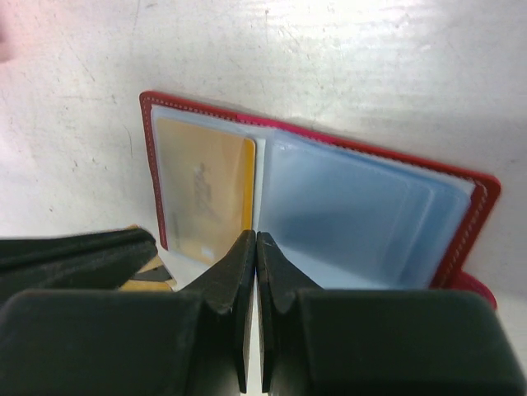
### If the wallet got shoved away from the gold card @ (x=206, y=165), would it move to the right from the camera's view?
yes

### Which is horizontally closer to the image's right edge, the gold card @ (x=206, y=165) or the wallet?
the wallet

